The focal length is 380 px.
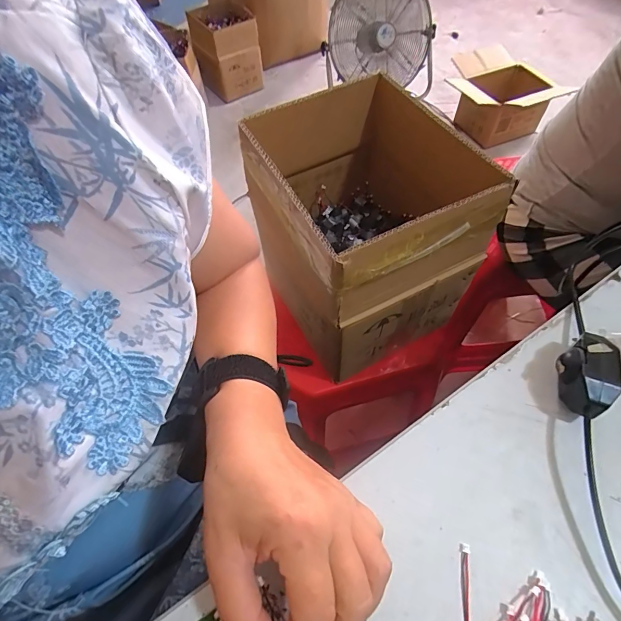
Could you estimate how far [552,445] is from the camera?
260mm

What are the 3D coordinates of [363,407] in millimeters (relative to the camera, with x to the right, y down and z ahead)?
(89, 163, 646)

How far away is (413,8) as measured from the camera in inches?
64.35

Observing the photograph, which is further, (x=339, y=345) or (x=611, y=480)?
(x=339, y=345)

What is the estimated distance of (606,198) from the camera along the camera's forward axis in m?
0.51

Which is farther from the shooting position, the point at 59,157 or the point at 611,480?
the point at 611,480

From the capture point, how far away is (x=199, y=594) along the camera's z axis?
22.3cm

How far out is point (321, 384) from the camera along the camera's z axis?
62.2 cm

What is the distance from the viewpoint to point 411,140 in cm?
53.9

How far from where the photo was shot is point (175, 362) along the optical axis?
225 mm

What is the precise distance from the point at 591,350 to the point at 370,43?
1698 mm

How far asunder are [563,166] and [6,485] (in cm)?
67.9

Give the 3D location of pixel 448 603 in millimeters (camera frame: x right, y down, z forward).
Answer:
(78, 165, 216)

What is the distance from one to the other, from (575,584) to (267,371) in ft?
0.72

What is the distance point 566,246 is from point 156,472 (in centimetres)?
61.2

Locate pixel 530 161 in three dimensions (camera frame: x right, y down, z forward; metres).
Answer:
(0.344, -0.232, 0.598)

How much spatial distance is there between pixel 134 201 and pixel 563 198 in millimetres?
589

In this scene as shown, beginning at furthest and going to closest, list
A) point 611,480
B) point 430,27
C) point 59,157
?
point 430,27
point 611,480
point 59,157

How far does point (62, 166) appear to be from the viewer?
0.532ft

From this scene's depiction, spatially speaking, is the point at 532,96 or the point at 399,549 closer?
the point at 399,549

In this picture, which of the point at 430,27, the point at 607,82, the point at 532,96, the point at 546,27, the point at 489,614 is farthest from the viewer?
the point at 546,27

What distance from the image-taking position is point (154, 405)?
0.22 meters

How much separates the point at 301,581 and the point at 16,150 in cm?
22.1
